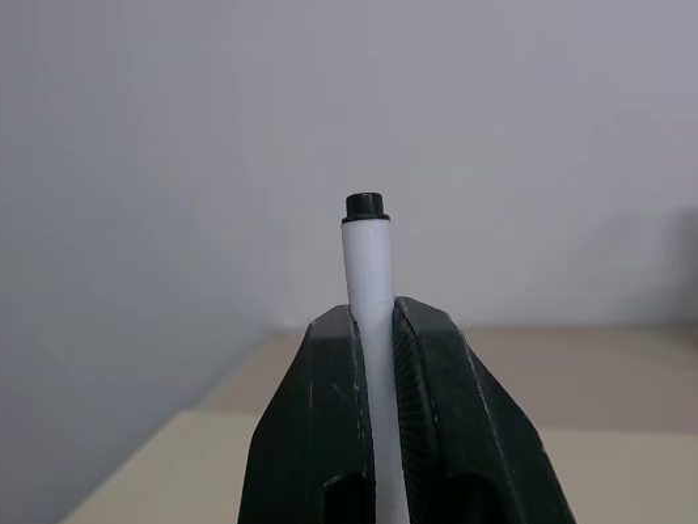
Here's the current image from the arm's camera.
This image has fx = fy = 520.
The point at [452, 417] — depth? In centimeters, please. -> about 6.3 centimeters
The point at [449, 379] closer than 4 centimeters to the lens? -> no
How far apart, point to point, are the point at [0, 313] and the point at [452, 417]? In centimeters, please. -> about 91.6 centimeters
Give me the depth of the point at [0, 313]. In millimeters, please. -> about 783 millimeters
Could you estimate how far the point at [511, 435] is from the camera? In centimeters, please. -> about 6.2 centimeters
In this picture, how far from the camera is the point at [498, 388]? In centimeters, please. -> about 6.9 centimeters
